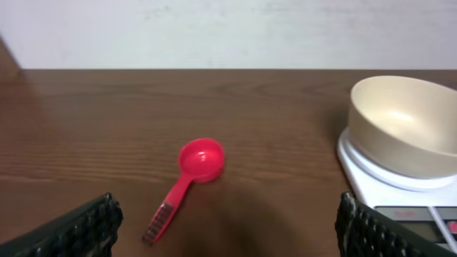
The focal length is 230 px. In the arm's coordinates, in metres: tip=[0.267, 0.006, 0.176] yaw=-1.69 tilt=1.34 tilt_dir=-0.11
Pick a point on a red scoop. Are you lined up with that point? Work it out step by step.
Red scoop: pixel (202, 159)
Where the gripper would land if lowered straight down: below the image
Error right in the image ≈ -0.043 m
Error up in the image ≈ 0.186 m
Image right, in the arm's axes = (cos(yaw), sin(yaw)) = (cos(-1.69), sin(-1.69)) = (-0.119, -0.993)
Image up, in the arm's axes = (-sin(yaw), cos(yaw)) = (0.993, -0.119)
Move = error right * image right + error up * image up = -0.043 * (-0.119, -0.993) + 0.186 * (0.993, -0.119) = (0.190, 0.021) m
Target = tip + move = (0.267, 0.006) + (0.190, 0.021) = (0.457, 0.027) m
Distance to move = sqrt(0.190^2 + 0.021^2) = 0.191 m
Lined up (within 0.02 m)? 0.191 >= 0.02, so no
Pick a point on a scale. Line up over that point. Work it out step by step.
Scale: pixel (416, 200)
Where the gripper would land if lowered straight down: below the image
Error right in the image ≈ 0.229 m
Error up in the image ≈ 0.111 m
Image right, in the arm's axes = (cos(yaw), sin(yaw)) = (cos(-1.69), sin(-1.69)) = (-0.119, -0.993)
Image up, in the arm's axes = (-sin(yaw), cos(yaw)) = (0.993, -0.119)
Move = error right * image right + error up * image up = 0.229 * (-0.119, -0.993) + 0.111 * (0.993, -0.119) = (0.083, -0.241) m
Target = tip + move = (0.267, 0.006) + (0.083, -0.241) = (0.350, -0.235) m
Distance to move = sqrt(0.083^2 + (-0.241)^2) = 0.255 m
Lined up already (within 0.02 m)? 0.255 >= 0.02, so no
